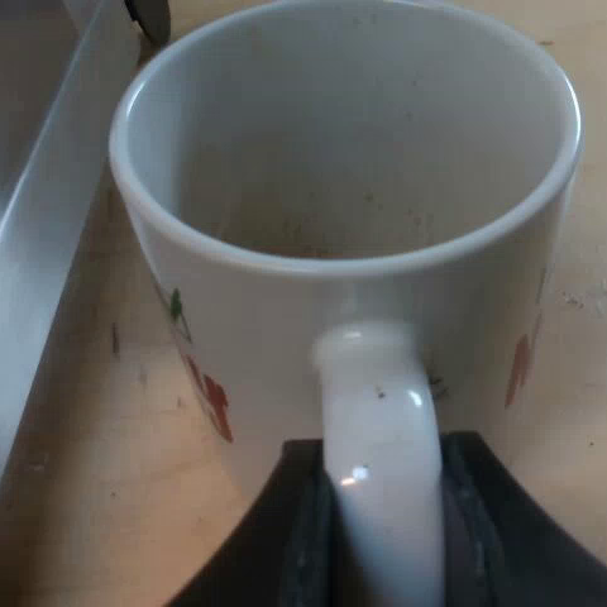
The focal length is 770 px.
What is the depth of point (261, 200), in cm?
18.3
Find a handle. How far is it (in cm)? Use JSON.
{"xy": [381, 433], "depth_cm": 10.1}
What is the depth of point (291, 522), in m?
0.083
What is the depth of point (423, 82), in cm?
16.5
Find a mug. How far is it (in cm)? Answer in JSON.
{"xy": [344, 171], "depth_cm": 18.3}
